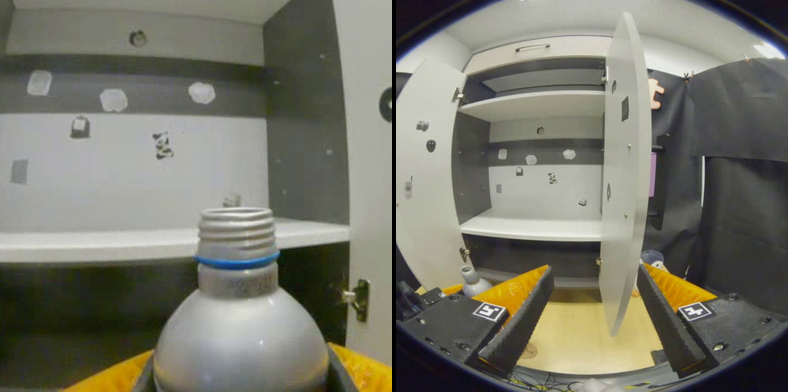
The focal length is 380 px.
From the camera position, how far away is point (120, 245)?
36.6 centimetres

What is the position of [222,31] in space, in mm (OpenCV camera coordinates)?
(42, -359, 657)

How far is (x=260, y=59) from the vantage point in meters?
0.678

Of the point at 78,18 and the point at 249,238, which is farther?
the point at 78,18

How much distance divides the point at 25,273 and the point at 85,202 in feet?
0.556

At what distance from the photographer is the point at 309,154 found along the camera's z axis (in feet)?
1.738

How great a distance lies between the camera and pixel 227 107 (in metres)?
0.665

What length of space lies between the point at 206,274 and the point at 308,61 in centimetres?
50.9

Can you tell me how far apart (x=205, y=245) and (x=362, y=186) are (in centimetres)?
34.7

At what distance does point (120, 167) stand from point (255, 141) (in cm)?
25.2

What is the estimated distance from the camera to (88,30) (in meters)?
0.592

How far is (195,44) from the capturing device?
64.4 cm

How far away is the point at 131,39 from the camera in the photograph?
613mm

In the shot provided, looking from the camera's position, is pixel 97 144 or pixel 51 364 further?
pixel 97 144

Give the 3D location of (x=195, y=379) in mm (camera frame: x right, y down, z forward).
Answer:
(-2, 61, 97)

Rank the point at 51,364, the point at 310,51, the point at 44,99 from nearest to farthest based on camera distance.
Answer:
1. the point at 51,364
2. the point at 310,51
3. the point at 44,99

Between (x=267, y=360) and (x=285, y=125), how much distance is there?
557 millimetres

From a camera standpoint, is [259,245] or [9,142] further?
[9,142]

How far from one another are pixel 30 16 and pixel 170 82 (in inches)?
12.03

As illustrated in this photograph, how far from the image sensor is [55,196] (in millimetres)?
593

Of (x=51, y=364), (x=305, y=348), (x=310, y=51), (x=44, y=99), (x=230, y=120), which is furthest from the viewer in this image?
(x=230, y=120)

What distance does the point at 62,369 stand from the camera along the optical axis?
1.350ft

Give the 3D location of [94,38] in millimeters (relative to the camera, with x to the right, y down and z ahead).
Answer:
(-191, -315, 595)
